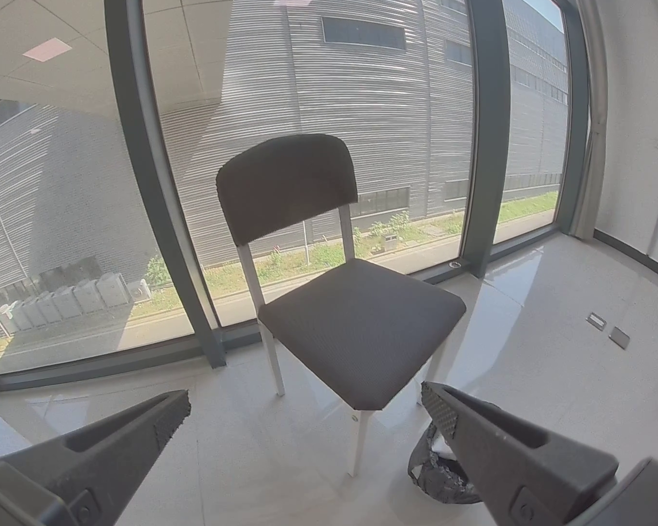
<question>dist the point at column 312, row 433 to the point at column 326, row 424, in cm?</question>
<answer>5.4 centimetres or so.</answer>
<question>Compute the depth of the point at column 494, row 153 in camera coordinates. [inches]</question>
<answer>Somewhere near 43.1 inches.</answer>
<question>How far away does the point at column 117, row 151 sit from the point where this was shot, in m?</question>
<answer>About 0.585 metres.</answer>
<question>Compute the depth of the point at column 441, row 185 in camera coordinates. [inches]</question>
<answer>That's 47.4 inches.</answer>
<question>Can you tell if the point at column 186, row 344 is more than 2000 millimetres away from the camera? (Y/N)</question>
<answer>N.</answer>
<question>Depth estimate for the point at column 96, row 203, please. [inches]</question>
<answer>The depth is 24.2 inches.</answer>
